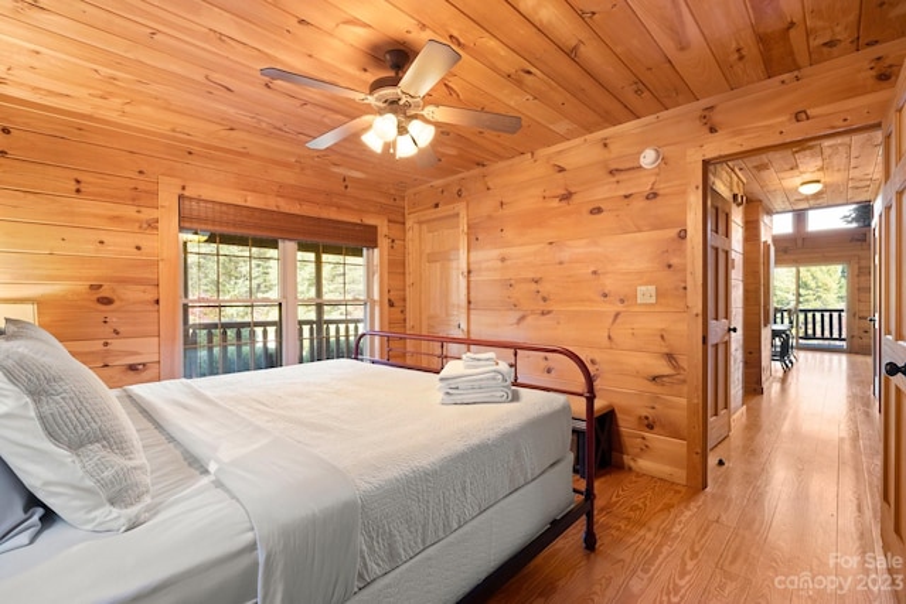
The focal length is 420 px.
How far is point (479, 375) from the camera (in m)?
1.916
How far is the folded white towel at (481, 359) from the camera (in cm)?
205.3
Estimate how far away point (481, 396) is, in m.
1.893
